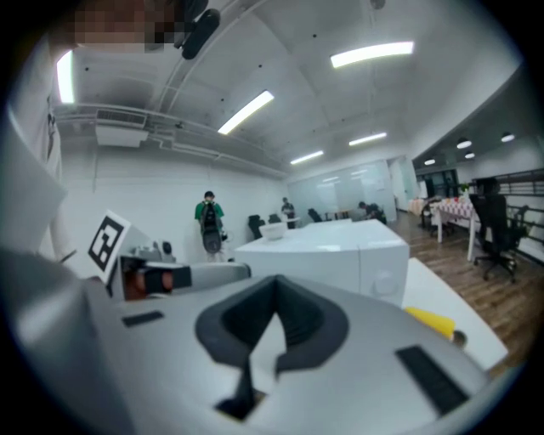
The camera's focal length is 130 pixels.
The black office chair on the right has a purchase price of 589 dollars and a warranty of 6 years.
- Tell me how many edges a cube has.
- 12 edges
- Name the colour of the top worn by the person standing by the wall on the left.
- green and black
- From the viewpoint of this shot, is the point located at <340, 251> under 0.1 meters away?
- no
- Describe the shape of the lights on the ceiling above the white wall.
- They are long, narrow rectangles.
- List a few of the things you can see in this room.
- ceiling lights, office chairs, tables, people
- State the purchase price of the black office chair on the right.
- The black office chair on the right cost 589 dollars.
